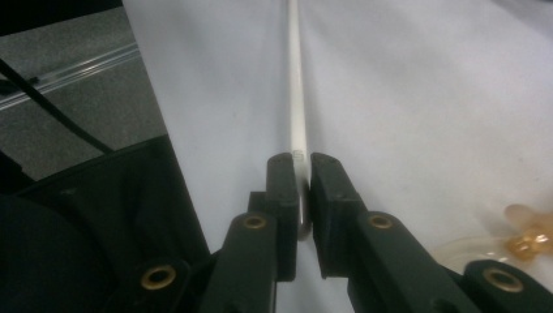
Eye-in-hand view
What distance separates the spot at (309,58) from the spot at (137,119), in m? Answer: Approximately 0.921 m.
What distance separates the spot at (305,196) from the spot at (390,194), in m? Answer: Approximately 0.050 m.
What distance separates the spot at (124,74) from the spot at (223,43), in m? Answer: Approximately 1.033 m.
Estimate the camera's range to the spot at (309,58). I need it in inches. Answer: Approximately 6.5 in.
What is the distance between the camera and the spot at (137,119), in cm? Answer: Approximately 94.6 cm.
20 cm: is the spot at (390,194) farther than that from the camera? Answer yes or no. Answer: No.
